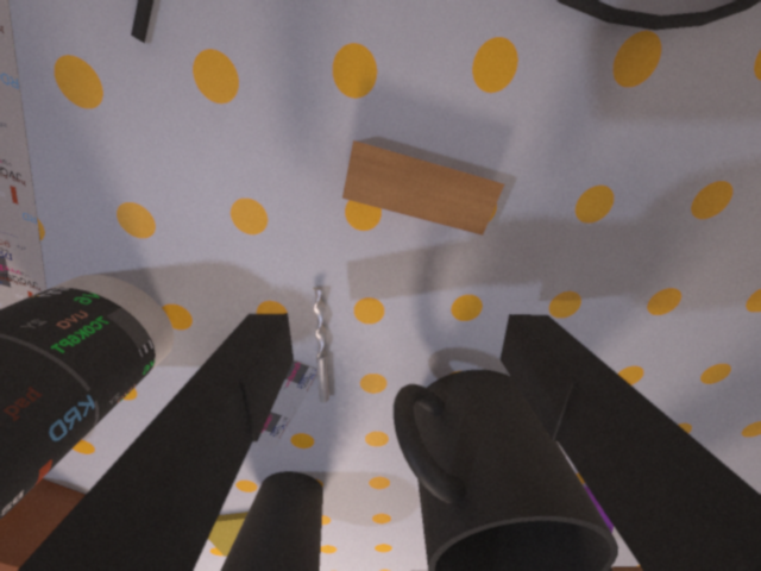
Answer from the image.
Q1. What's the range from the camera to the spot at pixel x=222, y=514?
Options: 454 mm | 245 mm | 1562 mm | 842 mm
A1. 245 mm

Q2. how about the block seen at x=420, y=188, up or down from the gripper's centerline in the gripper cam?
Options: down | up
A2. up

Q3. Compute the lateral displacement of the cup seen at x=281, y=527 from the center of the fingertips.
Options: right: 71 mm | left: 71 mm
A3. left: 71 mm

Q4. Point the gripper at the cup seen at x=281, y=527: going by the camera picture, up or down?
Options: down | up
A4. down

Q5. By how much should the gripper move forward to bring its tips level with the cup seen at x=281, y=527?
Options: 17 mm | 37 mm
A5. 17 mm

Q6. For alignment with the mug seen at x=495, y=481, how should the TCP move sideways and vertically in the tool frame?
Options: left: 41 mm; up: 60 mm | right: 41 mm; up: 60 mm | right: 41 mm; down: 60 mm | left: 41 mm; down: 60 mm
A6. right: 41 mm; down: 60 mm

